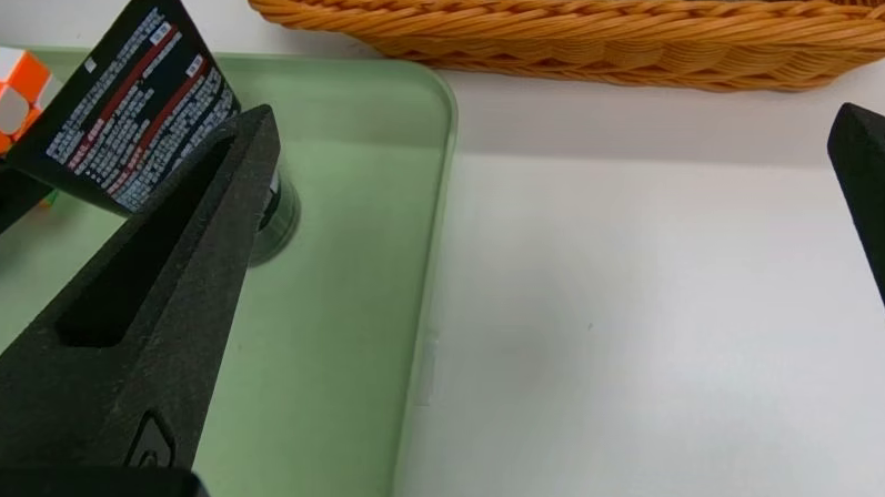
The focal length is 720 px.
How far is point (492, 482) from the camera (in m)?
0.275
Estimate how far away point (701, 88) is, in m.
0.347
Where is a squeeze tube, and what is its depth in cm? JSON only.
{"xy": [134, 102], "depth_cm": 23.7}
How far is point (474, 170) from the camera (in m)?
0.342
